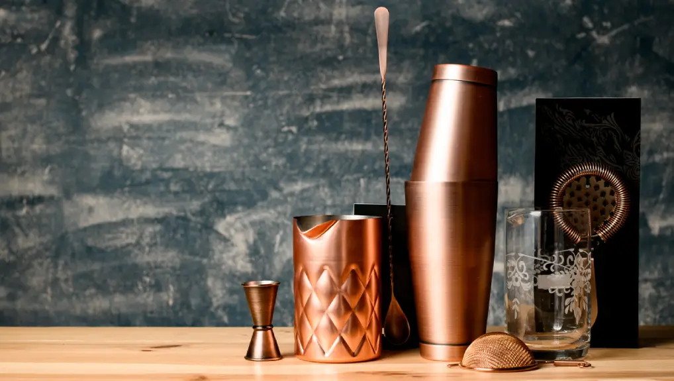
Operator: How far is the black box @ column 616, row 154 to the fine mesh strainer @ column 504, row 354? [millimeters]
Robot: Looks like 258 millimetres.
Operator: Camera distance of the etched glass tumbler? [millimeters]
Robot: 1040 millimetres.
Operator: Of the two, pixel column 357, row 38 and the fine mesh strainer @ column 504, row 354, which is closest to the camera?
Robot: It looks like the fine mesh strainer @ column 504, row 354 is nearer.
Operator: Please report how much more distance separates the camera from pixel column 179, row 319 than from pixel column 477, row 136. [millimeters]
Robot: 381 millimetres behind.
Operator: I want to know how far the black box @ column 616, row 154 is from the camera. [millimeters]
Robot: 1107 millimetres or so.
